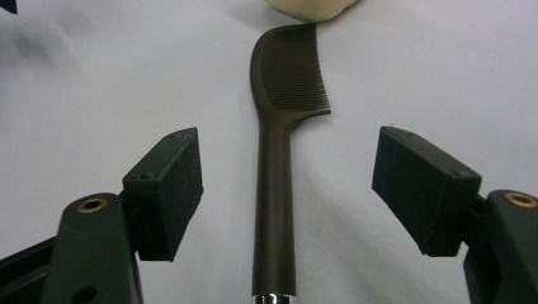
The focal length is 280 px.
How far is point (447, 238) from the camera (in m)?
0.07
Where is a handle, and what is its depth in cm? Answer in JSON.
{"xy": [273, 275], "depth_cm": 11.4}
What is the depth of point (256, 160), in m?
0.17
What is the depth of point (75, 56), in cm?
28.0
